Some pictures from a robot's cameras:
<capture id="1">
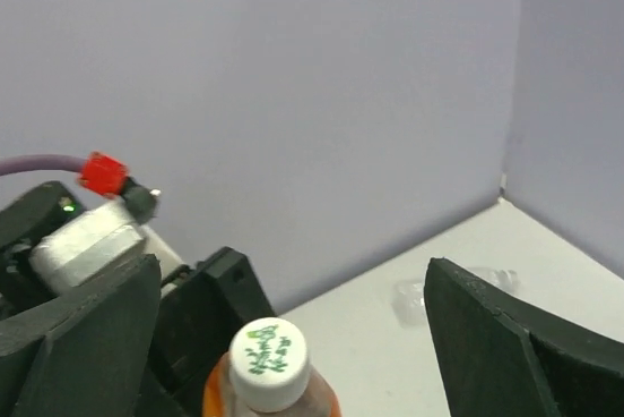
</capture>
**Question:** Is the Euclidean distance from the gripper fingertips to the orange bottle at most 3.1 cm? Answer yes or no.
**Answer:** No

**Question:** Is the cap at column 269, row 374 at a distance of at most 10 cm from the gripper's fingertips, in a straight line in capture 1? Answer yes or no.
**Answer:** Yes

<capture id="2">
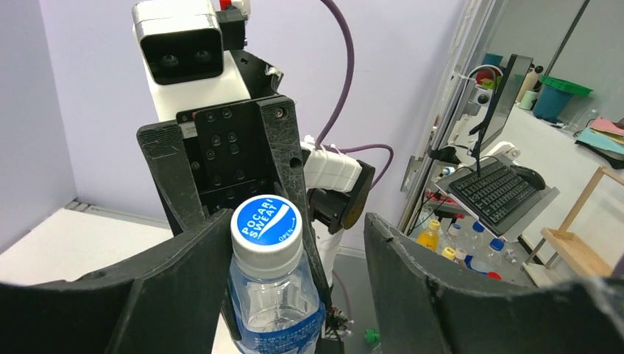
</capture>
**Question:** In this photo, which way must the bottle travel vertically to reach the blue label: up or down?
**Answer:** Up

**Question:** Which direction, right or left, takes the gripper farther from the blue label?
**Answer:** Right

